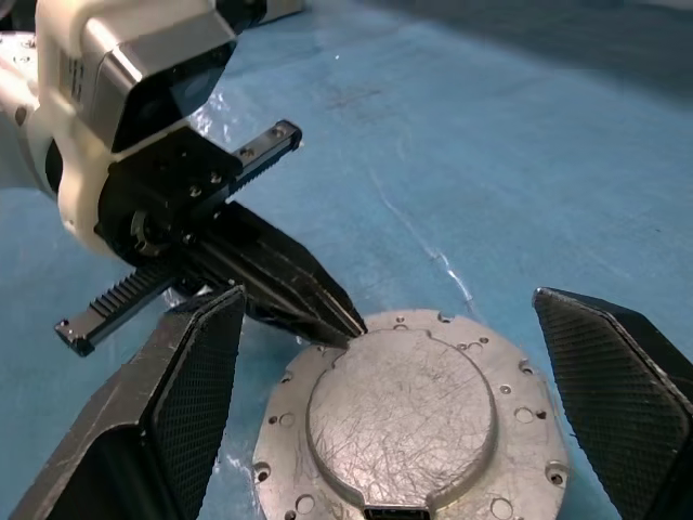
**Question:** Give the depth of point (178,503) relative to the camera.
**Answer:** 0.065 meters

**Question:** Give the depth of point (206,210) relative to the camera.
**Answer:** 0.154 meters

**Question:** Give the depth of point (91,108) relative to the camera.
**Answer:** 0.121 meters

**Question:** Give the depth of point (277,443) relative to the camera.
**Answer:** 0.133 meters

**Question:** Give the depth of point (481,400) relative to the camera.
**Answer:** 0.123 meters

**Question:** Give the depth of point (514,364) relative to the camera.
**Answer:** 0.137 meters

